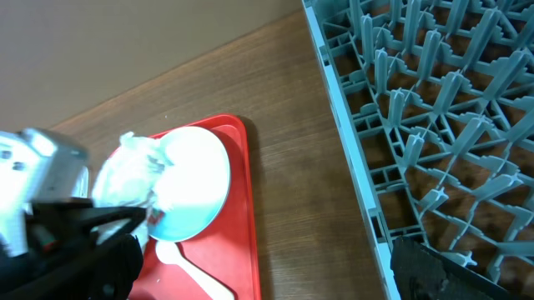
Query: What's the camera's distance to the red tray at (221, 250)? Report lengths in centimetres. No need to be exact.
Result: 38 centimeters
Query: Figure out whether the red tray lies left or right of the hand.
Result: left
